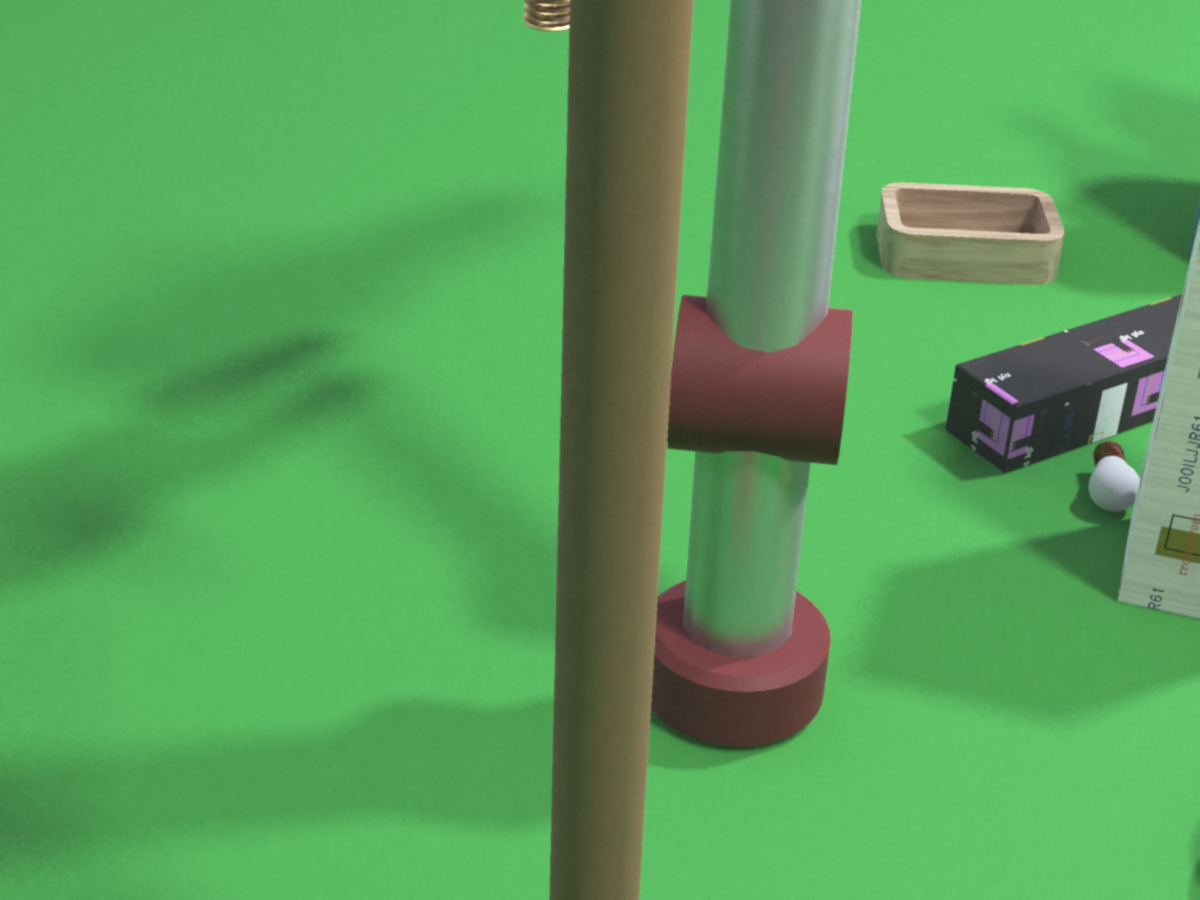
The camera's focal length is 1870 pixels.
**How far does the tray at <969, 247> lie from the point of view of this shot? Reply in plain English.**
It's about 102.6 cm away.

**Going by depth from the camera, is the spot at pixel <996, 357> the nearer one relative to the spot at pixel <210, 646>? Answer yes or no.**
no

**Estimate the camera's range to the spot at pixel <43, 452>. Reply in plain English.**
About 86.8 cm.

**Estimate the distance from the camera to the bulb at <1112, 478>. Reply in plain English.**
Looks like 84.1 cm.

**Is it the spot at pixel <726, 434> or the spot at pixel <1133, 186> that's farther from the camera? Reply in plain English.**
The farther one is the spot at pixel <1133, 186>.

